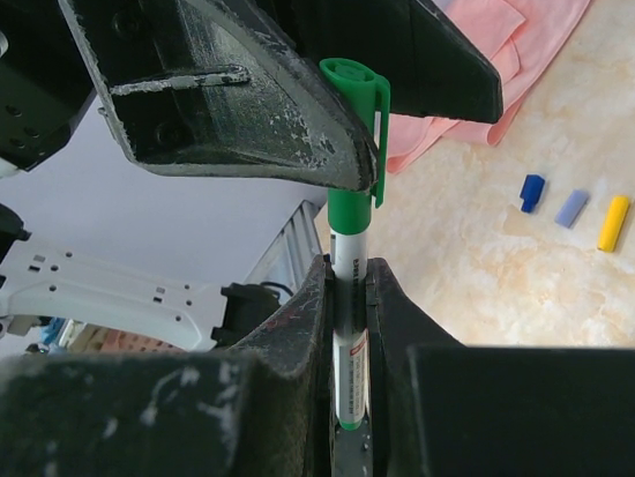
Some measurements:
Query: How far off are the gripper fingertips from the pen near (360, 84)? [mm] No need to be exact. Reply in plain English.
Result: It's 72 millimetres.
